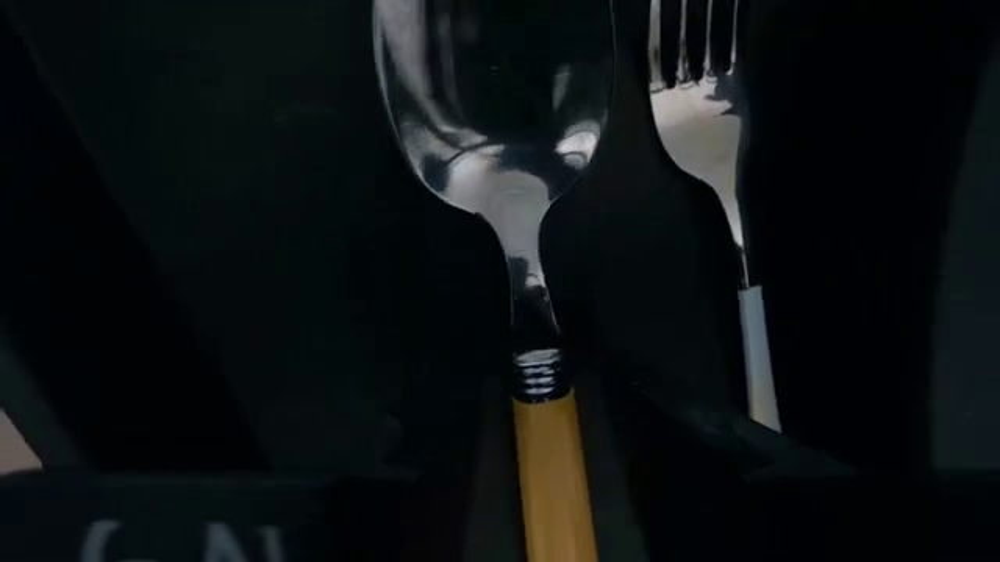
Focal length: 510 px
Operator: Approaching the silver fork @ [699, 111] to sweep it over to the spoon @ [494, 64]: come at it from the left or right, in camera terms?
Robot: right
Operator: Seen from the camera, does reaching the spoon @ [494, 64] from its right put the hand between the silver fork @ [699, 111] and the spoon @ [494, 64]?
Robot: yes
